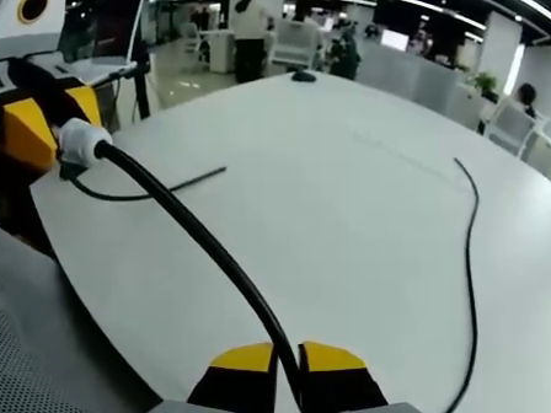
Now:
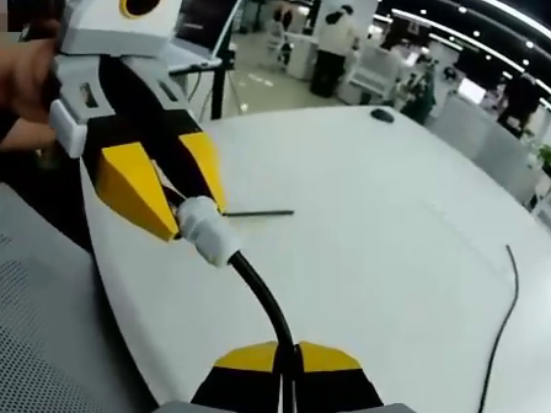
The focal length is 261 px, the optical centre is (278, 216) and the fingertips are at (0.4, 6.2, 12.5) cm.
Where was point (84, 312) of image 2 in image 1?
[59, 314]
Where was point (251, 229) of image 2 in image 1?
[188, 193]
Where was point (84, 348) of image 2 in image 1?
[64, 344]
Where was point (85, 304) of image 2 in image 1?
[58, 306]
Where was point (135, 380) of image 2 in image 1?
[125, 373]
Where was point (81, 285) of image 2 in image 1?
[51, 290]
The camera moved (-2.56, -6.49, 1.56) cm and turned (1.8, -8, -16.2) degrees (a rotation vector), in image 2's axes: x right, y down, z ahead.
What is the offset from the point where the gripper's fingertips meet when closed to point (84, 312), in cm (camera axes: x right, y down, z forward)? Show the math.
In image 1: (59, 314)
Lens distortion: too large to triangulate
Depth by eye: about 21.0 cm
Right of the camera: about -21.0 cm
Down from the camera: about 10.4 cm
From the fingertips = (right, down, depth) - fingertips = (-21.0, 10.4, 21.0) - (0.4, 6.2, 12.5) = (-21.4, 4.2, 8.5) cm
Would the fingertips close on that exact spot? no
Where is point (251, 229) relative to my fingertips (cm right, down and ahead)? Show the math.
In image 1: (188, 193)
Lens distortion: small
Corrected for the turn = (188, 193) rotated by (-1.8, 8, 16.2) degrees = (235, 184)
Disparity in y = 184 - 229 = -45 px
Pixels from centre = 184 - 216 = -32 px
Depth = (focal length * move down - pixels from centre * move ahead) / disparity = (261 * (-6.49) - (-32) * 1.56) / (-45) = (-1693.89 - (-49.92)) / (-45) = -1643.97 / (-45) = 36.5 cm
Right of the camera = (x - centre x) * depth / focal length = (251 - 278) * 36.5 / 261 = -3.8 cm
Down from the camera = (y - centre y) * depth / focal length = (229 - 216) * 36.5 / 261 = 1.8 cm
From the fingertips = (right, down, depth) - fingertips = (-3.8, 1.8, 36.5) - (0.4, 6.2, 12.5) = (-4.2, -4.4, 24.0) cm
Would the fingertips close on that exact spot? no
